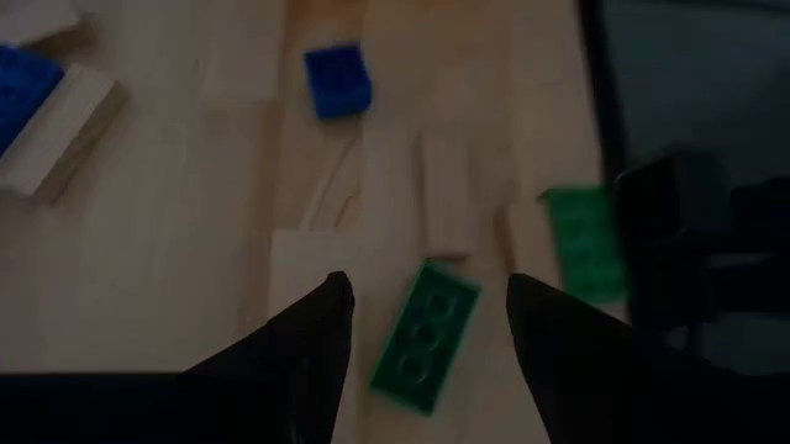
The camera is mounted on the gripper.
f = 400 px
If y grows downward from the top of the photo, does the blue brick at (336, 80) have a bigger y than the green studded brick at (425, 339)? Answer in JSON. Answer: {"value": "no"}
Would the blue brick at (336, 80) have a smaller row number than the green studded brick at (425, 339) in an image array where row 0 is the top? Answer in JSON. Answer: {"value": "yes"}
